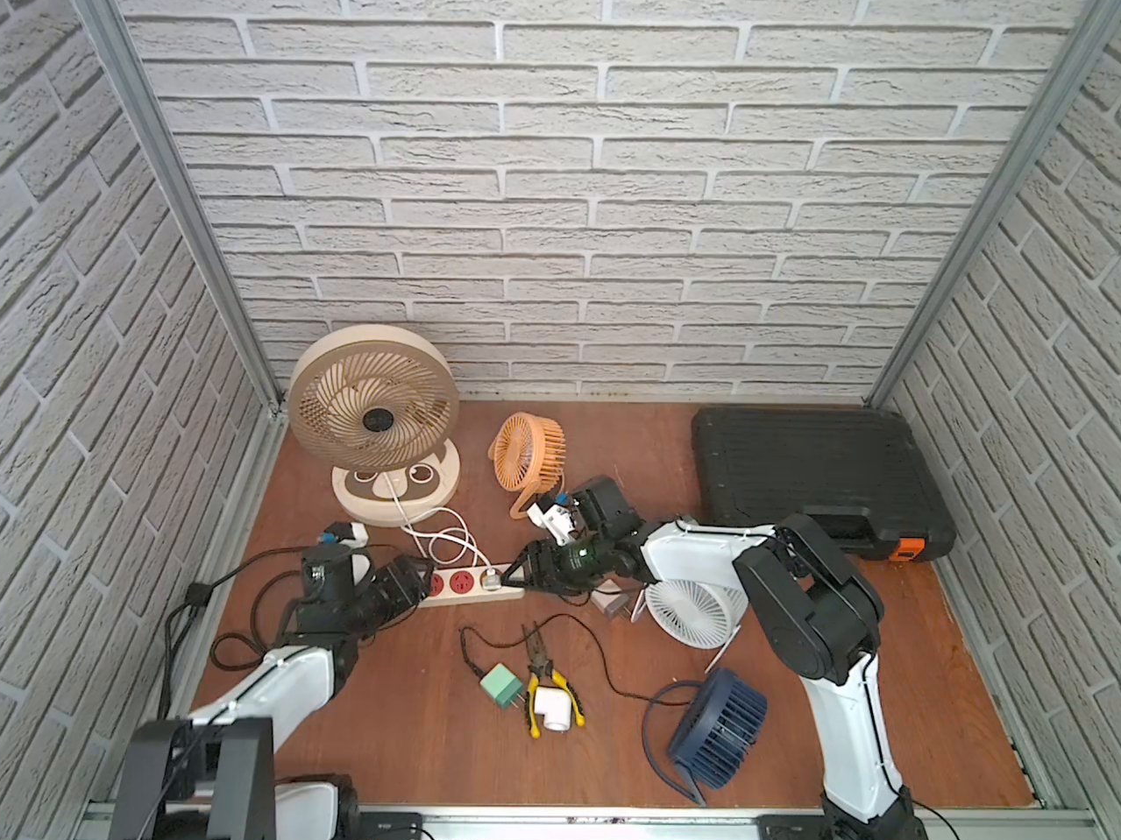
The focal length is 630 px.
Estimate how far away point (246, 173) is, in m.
0.926
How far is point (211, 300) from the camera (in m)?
1.049
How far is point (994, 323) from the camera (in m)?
0.953
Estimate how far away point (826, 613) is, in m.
0.566
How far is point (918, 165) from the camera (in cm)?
91.5
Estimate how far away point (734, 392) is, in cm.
126.2
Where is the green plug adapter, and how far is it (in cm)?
(500, 683), 86.0 cm
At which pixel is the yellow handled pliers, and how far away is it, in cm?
(540, 669), 88.5 cm
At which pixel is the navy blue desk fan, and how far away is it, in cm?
(717, 729), 72.0 cm
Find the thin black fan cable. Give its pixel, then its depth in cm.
(480, 673), 87.7 cm
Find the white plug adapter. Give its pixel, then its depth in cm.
(554, 703), 84.2 cm
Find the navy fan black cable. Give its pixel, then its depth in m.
(683, 681), 0.886 m
